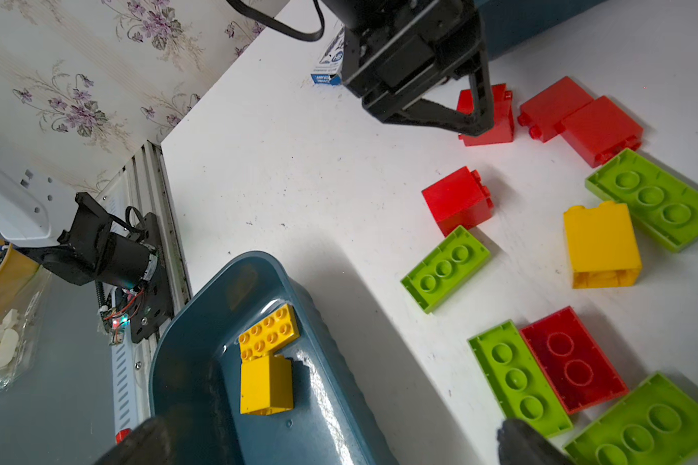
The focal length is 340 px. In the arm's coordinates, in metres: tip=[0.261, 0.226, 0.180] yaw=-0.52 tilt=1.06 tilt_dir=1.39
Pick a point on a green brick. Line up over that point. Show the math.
Green brick: pixel (674, 212)
Spot straight below the gripper: (459, 435)
Offset right in the picture ≈ 0.148 m
Offset up in the picture ≈ 0.110 m
Picture right, in the arm's axes = (cos(yaw), sin(yaw)) = (cos(-0.52), sin(-0.52)) = (0.868, -0.497)
Picture up, in the arm's axes = (-sin(yaw), cos(yaw)) = (0.497, 0.868)
Move = offset right × picture right + offset up × picture up = 0.148 × (0.868, -0.497) + 0.110 × (0.497, 0.868) = (0.183, 0.022) m
Target = tip + move = (0.261, 0.226) + (0.183, 0.022) = (0.444, 0.248) m
Distance to move = √(0.183² + 0.022²) = 0.184 m
Already lined up (within 0.02 m)? 0.184 ≥ 0.02, so no
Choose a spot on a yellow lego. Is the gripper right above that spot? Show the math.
Yellow lego: pixel (603, 248)
Spot straight below the gripper: (459, 435)
Offset right in the picture ≈ 0.104 m
Offset up in the picture ≈ 0.088 m
Picture right, in the arm's axes = (cos(yaw), sin(yaw)) = (cos(-0.52), sin(-0.52)) = (0.868, -0.497)
Picture up, in the arm's axes = (-sin(yaw), cos(yaw)) = (0.497, 0.868)
Move = offset right × picture right + offset up × picture up = 0.104 × (0.868, -0.497) + 0.088 × (0.497, 0.868) = (0.134, 0.025) m
Target = tip + move = (0.261, 0.226) + (0.134, 0.025) = (0.395, 0.251) m
Distance to move = √(0.134² + 0.025²) = 0.136 m
Lined up (within 0.02 m)? 0.136 ≥ 0.02, so no
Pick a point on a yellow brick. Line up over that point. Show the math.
Yellow brick: pixel (267, 373)
Spot straight below the gripper: (459, 435)
Offset right in the picture ≈ -0.141 m
Offset up in the picture ≈ 0.043 m
Picture right, in the arm's axes = (cos(yaw), sin(yaw)) = (cos(-0.52), sin(-0.52)) = (0.868, -0.497)
Picture up, in the arm's axes = (-sin(yaw), cos(yaw)) = (0.497, 0.868)
Move = offset right × picture right + offset up × picture up = -0.141 × (0.868, -0.497) + 0.043 × (0.497, 0.868) = (-0.101, 0.107) m
Target = tip + move = (0.261, 0.226) + (-0.101, 0.107) = (0.160, 0.333) m
Distance to move = √((-0.101)² + 0.107²) = 0.147 m
Already lined up (within 0.02 m)? 0.147 ≥ 0.02, so no
